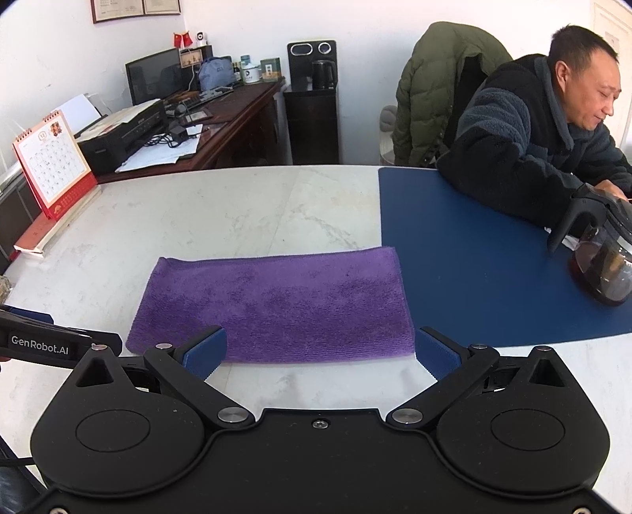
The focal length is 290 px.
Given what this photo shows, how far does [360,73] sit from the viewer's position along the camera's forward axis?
1.595 meters

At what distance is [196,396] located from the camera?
6.1cm

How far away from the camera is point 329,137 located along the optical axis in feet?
5.612

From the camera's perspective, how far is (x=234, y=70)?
5.151 ft

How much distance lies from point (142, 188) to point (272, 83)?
1228mm

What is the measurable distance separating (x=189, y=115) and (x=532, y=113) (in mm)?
1260

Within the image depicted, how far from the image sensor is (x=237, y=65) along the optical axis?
5.194 feet

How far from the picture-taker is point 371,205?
46.6 cm

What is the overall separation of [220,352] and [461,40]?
42.52 inches

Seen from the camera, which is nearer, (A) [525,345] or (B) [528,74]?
(A) [525,345]

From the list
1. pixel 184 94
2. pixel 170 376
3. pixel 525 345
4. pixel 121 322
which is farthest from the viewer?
pixel 184 94

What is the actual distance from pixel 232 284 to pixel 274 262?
2.43 inches

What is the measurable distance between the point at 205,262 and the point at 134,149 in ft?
2.544

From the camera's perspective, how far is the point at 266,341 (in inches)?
11.77

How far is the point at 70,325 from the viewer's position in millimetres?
326

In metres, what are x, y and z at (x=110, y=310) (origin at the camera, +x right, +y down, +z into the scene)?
(-0.304, 0.070, 0.346)

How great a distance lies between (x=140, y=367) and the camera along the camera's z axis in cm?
7.6

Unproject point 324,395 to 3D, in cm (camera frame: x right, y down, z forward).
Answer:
(0.5, 12.6, 25.9)

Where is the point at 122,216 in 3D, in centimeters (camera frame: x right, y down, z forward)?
(-42.1, -9.6, 52.5)

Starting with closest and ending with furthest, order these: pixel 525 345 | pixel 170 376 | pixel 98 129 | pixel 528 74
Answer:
pixel 170 376, pixel 525 345, pixel 528 74, pixel 98 129

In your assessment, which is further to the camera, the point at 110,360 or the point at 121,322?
the point at 121,322

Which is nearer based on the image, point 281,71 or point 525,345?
point 525,345

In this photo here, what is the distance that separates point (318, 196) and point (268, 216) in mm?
94
